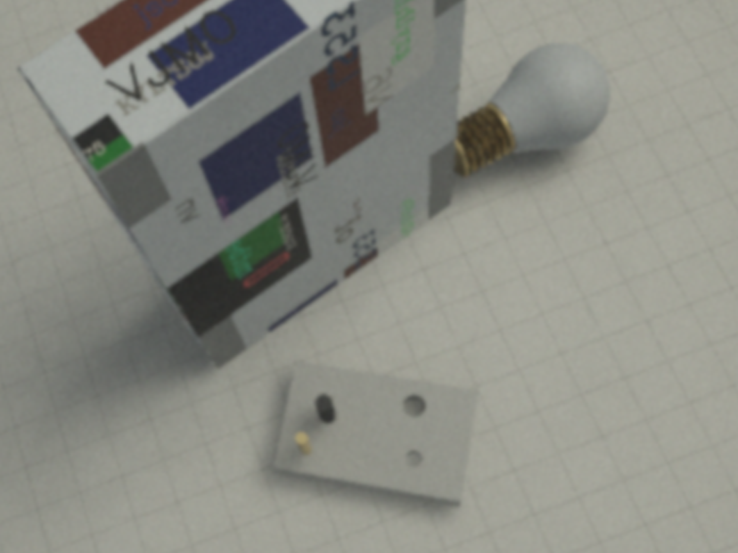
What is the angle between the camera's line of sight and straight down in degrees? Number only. 22
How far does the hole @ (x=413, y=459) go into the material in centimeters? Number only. 0.4
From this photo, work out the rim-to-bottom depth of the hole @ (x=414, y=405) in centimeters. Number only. 0.7
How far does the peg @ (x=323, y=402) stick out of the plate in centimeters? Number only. 2.2
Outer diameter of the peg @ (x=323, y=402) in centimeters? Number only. 0.7
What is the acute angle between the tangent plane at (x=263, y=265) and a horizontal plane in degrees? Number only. 90
